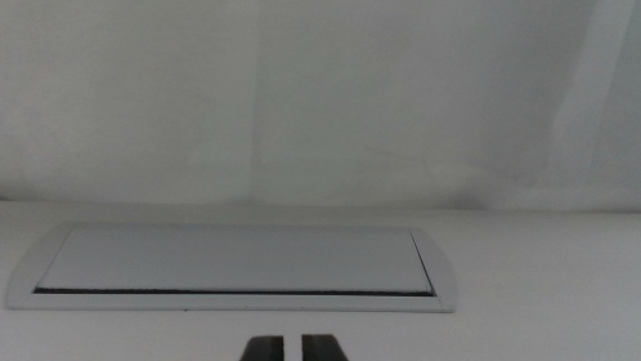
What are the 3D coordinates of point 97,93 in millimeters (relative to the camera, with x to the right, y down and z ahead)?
(-195, -76, 504)

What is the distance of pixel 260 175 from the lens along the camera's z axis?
554 millimetres

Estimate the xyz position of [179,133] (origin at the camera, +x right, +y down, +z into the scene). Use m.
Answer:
(-0.128, -0.043, 0.526)

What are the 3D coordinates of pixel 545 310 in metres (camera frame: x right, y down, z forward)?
(0.167, 0.096, 0.444)

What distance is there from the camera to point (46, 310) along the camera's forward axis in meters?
0.406

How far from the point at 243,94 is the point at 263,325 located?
0.205 meters

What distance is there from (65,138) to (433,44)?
33.9 cm

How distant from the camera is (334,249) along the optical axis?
1.621ft

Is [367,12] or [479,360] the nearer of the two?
[479,360]

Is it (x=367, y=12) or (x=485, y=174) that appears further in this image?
(x=485, y=174)

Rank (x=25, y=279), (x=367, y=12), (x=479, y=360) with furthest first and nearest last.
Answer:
1. (x=367, y=12)
2. (x=25, y=279)
3. (x=479, y=360)

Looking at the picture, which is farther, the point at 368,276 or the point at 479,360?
the point at 368,276

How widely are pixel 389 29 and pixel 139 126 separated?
0.237 metres

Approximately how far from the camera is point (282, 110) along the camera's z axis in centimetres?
52.0

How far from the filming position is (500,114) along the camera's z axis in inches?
21.31

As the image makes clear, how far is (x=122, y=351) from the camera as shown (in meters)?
0.377

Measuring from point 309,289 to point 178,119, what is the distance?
197 millimetres

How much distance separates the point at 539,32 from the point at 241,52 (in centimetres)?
25.5

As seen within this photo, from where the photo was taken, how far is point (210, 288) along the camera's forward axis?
43.7cm

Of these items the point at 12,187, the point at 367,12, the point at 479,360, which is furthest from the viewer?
the point at 12,187

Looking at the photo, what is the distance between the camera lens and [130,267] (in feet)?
1.489

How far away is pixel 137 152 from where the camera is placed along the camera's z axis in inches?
21.04

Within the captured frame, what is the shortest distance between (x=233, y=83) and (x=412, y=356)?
267mm
